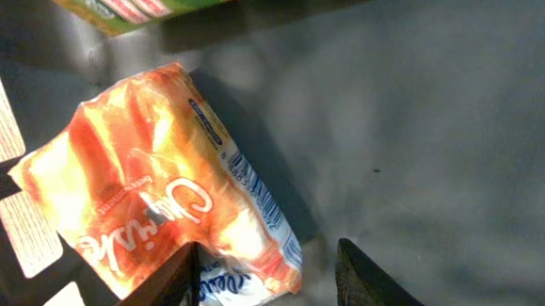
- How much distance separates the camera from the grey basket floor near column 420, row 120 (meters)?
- 0.090 meters.
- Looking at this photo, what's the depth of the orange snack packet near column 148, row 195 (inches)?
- 3.0 inches.
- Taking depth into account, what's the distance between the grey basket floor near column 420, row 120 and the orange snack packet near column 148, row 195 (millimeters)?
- 79 millimeters.
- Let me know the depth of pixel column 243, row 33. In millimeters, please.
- 91 millimeters.
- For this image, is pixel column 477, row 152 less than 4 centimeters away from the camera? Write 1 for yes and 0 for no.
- 0
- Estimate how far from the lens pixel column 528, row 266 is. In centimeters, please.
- 9.7 centimeters.
